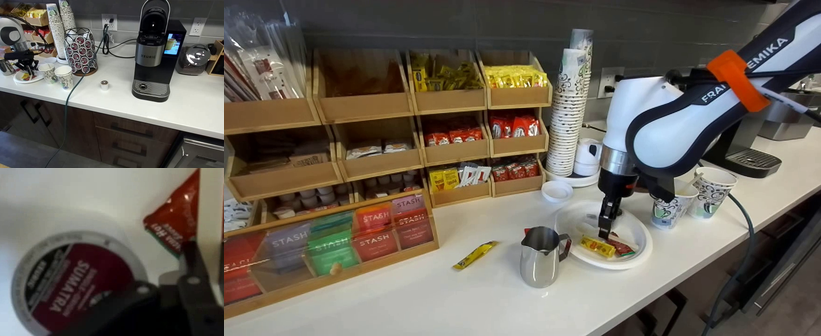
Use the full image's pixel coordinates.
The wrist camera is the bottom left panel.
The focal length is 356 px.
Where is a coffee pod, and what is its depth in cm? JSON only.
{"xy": [77, 283], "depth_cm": 13.0}
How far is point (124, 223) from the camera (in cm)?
17.0
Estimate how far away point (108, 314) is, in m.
0.11
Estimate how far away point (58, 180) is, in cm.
15.9
